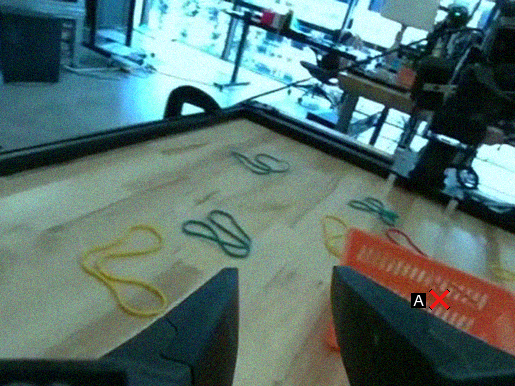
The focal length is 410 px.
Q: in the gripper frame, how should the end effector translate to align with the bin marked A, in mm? Right 160 mm / down 144 mm
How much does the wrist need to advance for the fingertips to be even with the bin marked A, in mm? 228 mm
